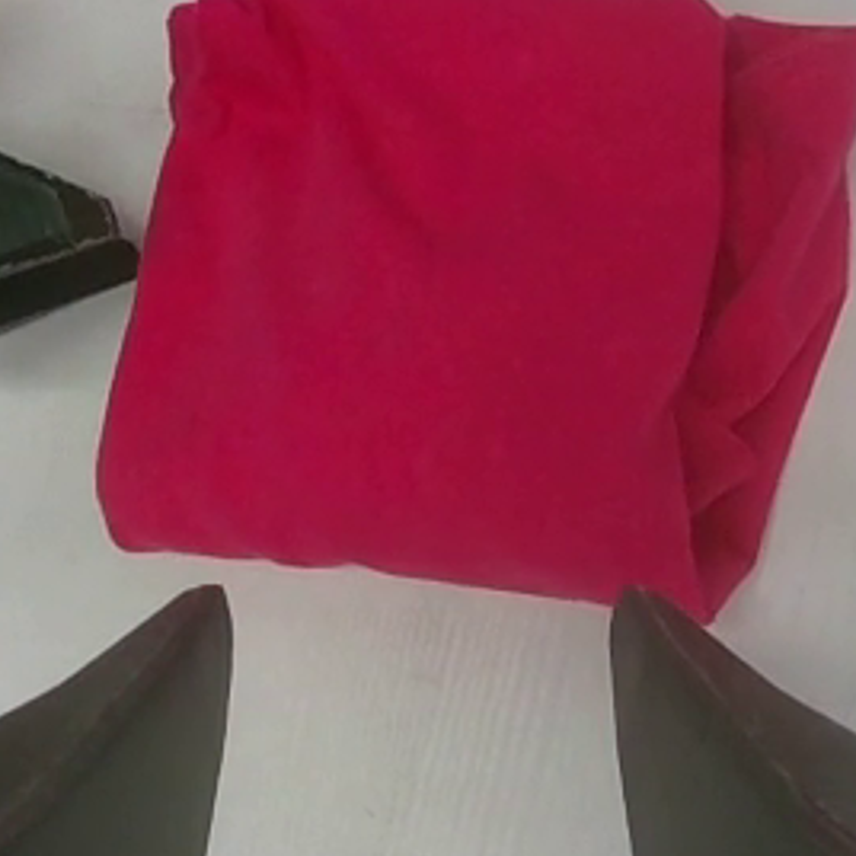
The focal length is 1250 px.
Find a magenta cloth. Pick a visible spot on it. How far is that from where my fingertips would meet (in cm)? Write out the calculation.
Where the fingertips would meet: pixel (417, 602), depth ≈ 14.9 cm
Magenta cloth: pixel (493, 282), depth ≈ 35.4 cm
Forward = object depth - fingertip depth = 35.4 - 14.9 = 20.5 cm
Right of the fingertips ≈ 2.0 cm
Down from the fingertips ≈ -6.7 cm
Total distance = √(forward² + right² + down²) = √(20.5² + 2.0² + (-6.7)²) = 21.7 cm
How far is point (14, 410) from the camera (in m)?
0.47
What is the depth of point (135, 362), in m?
0.40
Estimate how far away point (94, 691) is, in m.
0.11
